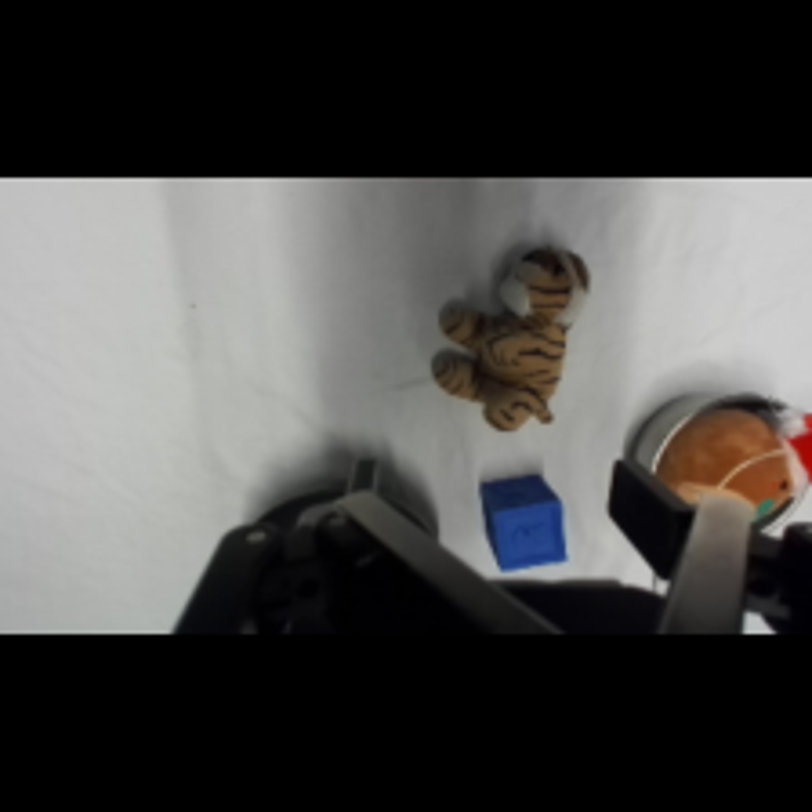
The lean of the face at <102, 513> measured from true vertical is 90 degrees.
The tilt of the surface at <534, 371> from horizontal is 12 degrees.
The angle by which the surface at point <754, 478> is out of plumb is 80 degrees.
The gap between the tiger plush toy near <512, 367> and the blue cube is 5.0cm.
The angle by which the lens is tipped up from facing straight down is 15 degrees.
